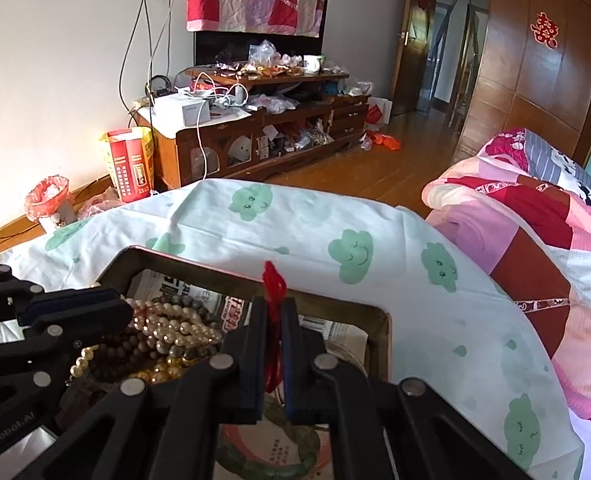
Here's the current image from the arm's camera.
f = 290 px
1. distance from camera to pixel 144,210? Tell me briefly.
It's 27.1 cm away.
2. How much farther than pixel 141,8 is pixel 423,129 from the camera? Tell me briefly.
I'd say 194.7 cm.
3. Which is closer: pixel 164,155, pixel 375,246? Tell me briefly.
Pixel 375,246 is closer.
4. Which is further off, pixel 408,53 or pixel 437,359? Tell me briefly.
Farther: pixel 408,53
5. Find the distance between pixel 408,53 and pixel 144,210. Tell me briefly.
It comes to 325.7 cm.
